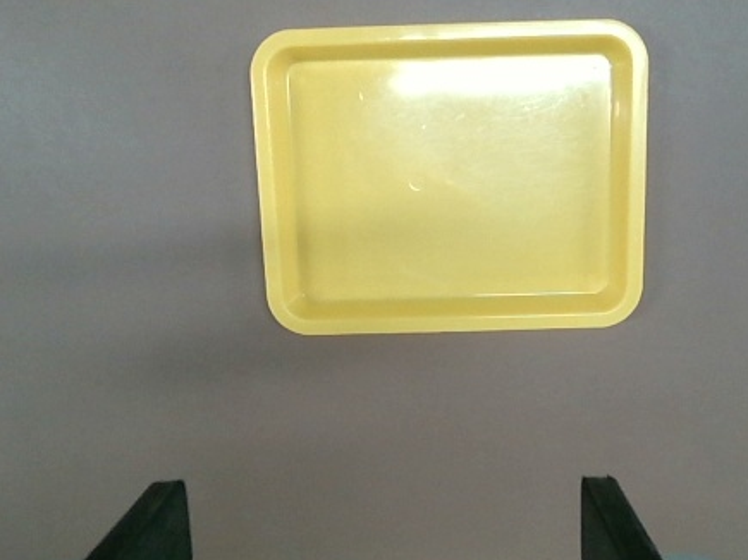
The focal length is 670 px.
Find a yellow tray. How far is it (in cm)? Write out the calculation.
Position in the image: (451, 169)
Edges: (259, 183), (643, 172)
Apparent span = √((643 − 259)² + (183 − 172)²) = 384 px
Real span ≈ 32.8 cm
Depth = focal length × real span / apparent span = 670 × 32.8 / 384 = 57.2 cm
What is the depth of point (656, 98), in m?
0.578
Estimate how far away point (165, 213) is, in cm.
60.4
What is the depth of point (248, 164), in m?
0.595
